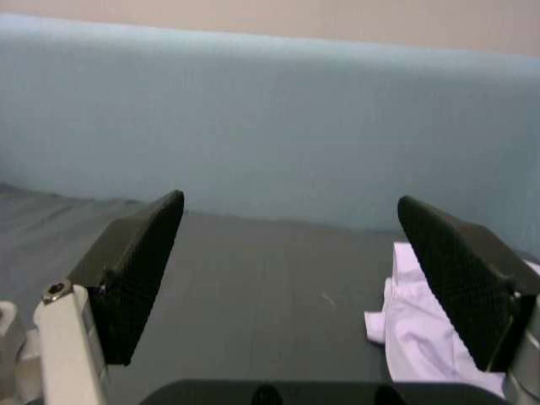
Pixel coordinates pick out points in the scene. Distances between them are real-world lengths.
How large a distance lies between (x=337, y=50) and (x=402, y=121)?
0.707 feet

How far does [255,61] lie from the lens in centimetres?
68.0

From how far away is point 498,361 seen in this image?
80 mm

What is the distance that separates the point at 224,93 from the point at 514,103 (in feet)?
2.359

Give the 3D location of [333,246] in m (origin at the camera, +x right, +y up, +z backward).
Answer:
(0.162, -0.078, -0.671)

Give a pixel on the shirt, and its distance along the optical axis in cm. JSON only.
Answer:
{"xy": [418, 331], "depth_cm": 41.1}

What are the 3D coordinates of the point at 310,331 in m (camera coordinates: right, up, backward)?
(0.074, -0.163, -0.466)

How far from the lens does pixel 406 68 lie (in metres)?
0.663

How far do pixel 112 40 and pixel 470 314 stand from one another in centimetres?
83.4

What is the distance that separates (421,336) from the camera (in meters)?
0.405

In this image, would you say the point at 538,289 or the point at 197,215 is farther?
the point at 197,215

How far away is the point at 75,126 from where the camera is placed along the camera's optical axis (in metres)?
0.774

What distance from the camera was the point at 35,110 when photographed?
0.769m

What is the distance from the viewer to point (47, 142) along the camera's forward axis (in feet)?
2.618

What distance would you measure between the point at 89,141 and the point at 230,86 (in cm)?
43.6

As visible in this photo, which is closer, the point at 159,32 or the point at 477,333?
the point at 477,333

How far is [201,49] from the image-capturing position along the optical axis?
0.687 meters

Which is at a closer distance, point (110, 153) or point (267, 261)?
point (267, 261)
